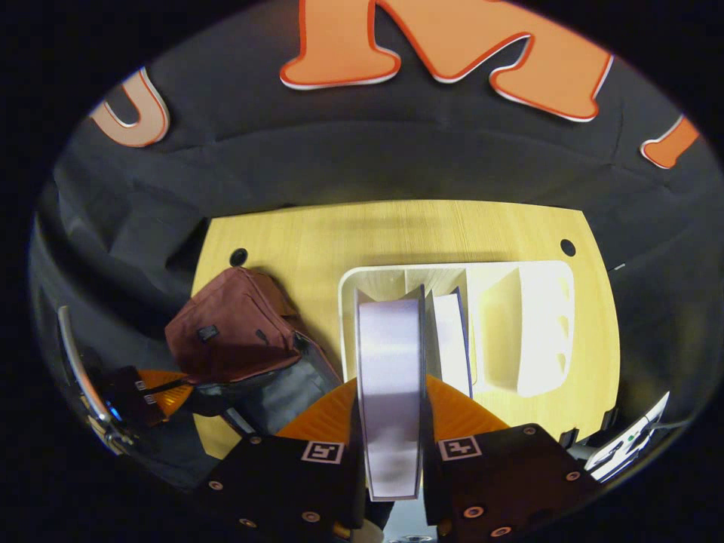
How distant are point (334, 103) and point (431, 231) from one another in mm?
367

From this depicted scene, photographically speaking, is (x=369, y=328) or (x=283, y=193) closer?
(x=369, y=328)

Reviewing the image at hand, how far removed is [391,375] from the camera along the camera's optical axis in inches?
4.48

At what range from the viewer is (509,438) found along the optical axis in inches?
2.14

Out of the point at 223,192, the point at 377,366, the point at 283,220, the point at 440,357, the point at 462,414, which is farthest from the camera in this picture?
the point at 283,220

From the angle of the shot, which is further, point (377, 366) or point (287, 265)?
point (287, 265)

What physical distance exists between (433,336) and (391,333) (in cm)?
13.4

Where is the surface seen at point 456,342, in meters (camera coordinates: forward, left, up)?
(0.215, -0.092, -0.078)

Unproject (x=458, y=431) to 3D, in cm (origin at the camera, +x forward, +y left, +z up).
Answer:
(7.1, -3.7, -7.3)

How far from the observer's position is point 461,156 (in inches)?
13.57

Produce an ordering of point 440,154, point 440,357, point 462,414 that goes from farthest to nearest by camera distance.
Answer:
point 440,154 > point 440,357 > point 462,414

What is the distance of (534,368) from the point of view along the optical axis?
0.865ft

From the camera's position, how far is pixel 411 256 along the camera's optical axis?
50.1cm

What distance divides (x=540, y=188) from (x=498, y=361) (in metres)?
0.44

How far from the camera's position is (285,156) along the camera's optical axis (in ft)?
1.17

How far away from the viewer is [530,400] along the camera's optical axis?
360 mm

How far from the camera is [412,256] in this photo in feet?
1.64

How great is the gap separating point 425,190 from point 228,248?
510 millimetres

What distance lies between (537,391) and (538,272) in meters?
0.21

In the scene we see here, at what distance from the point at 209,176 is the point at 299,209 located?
257mm

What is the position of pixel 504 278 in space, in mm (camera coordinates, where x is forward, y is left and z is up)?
(330, -219, -11)

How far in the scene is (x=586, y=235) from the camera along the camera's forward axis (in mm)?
476
